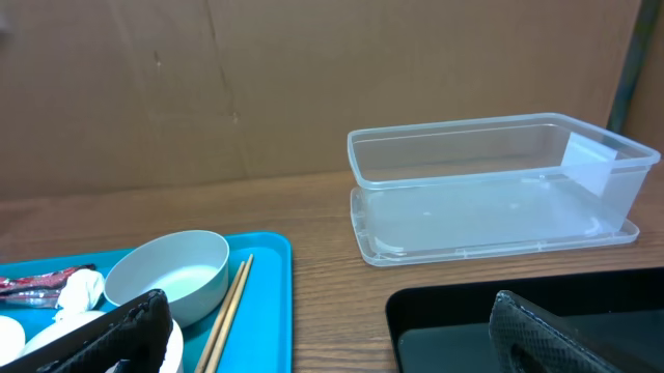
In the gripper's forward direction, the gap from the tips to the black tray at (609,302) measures 16 centimeters.
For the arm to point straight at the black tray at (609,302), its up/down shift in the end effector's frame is 15 centimeters down.
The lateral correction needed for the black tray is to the right.
